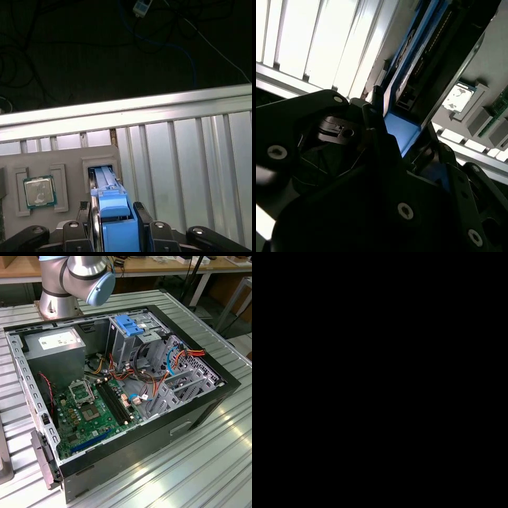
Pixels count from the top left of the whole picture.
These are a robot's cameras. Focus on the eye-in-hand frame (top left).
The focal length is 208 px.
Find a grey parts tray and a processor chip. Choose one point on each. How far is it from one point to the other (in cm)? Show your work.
Grey parts tray: pixel (35, 160), depth ~ 26.7 cm
Processor chip: pixel (39, 189), depth ~ 25.4 cm
Gap across the image ~ 3.5 cm
Depth gap = 26.7 - 25.4 = 1.3 cm
Distance = sqrt(gap across the image**2 + depth gap**2) = sqrt(3.5**2 + 1.3**2) = 3.7 cm
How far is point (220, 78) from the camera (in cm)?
114.6
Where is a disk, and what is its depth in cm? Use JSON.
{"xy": [112, 209], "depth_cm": 11.8}
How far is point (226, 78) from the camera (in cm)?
114.7
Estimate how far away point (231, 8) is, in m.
1.14
